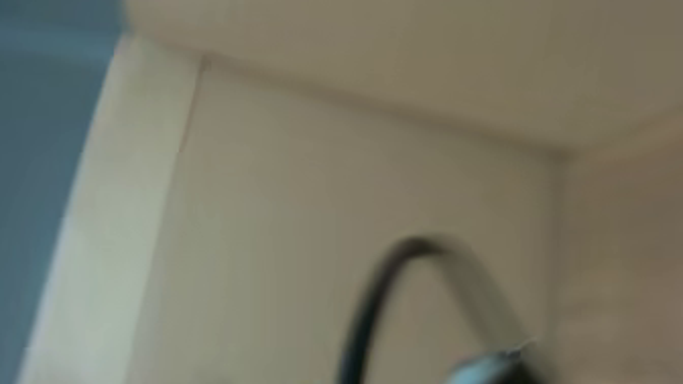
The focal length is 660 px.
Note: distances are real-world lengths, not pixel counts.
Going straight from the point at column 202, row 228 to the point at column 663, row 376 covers 69.5 centimetres.
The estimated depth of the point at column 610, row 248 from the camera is 99.2 centimetres.
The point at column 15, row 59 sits 393.6 centimetres from the camera.
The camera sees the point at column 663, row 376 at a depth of 83.1 centimetres.
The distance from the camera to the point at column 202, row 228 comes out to 105.1 centimetres.
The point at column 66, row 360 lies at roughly 98.3 centimetres from the camera.
